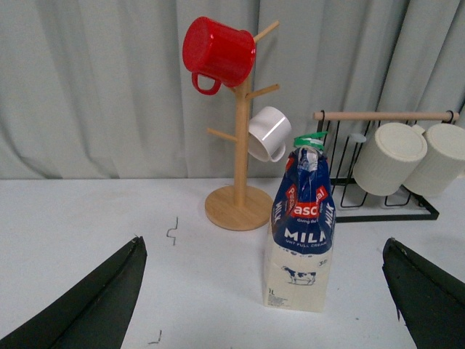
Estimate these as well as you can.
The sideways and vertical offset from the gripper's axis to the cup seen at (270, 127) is 54 millimetres to the right and 94 millimetres down.
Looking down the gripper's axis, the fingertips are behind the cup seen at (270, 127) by 372 millimetres.
